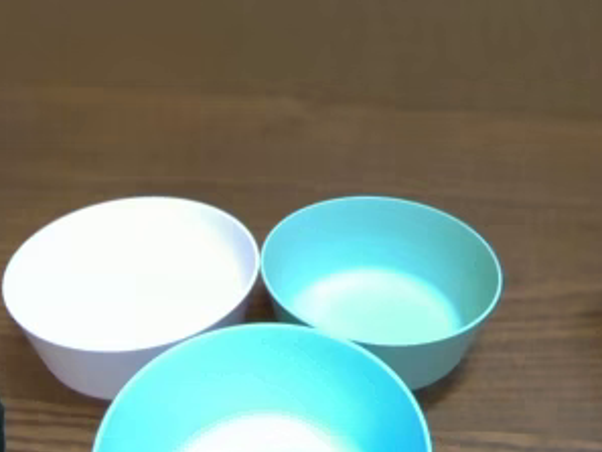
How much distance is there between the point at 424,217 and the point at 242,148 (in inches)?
8.22

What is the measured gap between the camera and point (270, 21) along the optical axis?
580mm

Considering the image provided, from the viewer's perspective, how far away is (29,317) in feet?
1.010

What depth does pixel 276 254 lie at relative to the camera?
1.165 ft

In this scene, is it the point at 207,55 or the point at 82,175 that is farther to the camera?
the point at 207,55

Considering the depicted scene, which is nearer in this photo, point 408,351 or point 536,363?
point 408,351

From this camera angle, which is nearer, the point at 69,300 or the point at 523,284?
the point at 69,300

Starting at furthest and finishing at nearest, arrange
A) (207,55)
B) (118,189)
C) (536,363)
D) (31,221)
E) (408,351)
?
(207,55)
(118,189)
(31,221)
(536,363)
(408,351)

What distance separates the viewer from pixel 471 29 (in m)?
0.563

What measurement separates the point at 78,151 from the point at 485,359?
351mm

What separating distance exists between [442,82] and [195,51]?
0.230m

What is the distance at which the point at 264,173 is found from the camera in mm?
498

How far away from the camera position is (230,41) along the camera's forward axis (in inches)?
23.46

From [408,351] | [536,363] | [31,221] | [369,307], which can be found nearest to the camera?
[408,351]

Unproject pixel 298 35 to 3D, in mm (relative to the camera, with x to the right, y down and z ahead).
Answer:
(-1, -172, 585)

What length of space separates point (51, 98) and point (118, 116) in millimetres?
76

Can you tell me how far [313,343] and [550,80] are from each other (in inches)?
16.19

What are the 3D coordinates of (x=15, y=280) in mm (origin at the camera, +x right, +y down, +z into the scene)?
(-131, 25, 310)

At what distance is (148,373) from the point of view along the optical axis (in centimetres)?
26.6

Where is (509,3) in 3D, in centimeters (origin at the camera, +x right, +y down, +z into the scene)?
(18.0, -19.2, 54.7)

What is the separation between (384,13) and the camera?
56.5 cm

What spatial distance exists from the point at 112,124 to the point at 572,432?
0.428m

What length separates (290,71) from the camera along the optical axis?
60.6 centimetres
